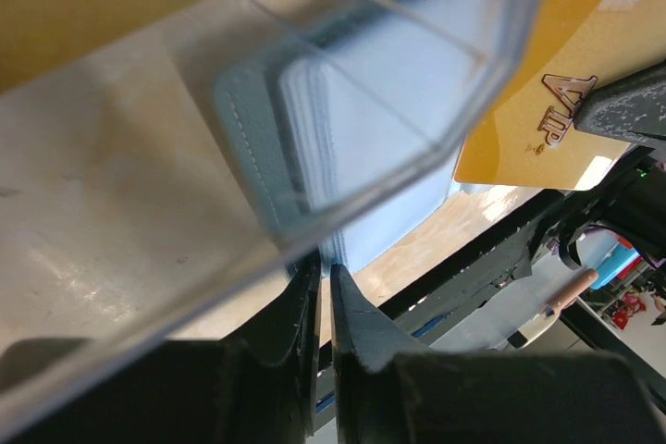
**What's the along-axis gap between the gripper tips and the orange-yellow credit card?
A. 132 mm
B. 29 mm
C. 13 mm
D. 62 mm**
B

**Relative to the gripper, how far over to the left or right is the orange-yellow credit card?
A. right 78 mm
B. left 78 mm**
A

